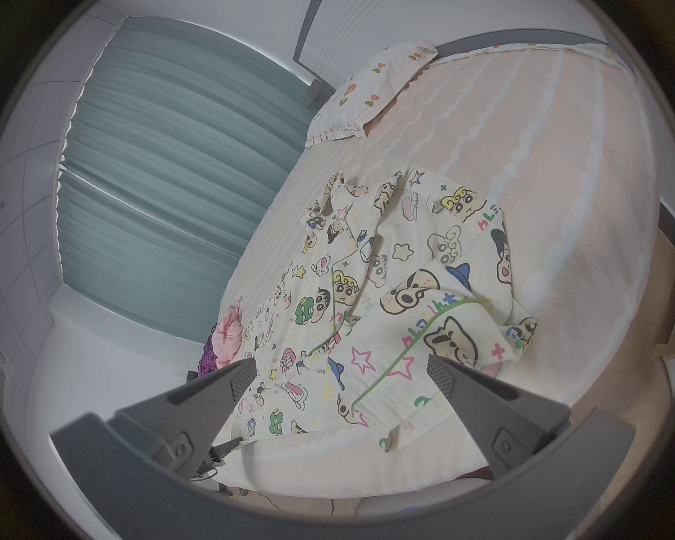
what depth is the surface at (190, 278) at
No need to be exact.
The camera is 160 cm from the surface at (190, 278).
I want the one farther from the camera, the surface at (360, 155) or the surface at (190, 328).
The surface at (190, 328) is more distant.
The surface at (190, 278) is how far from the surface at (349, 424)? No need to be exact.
About 214 cm, straight-line.
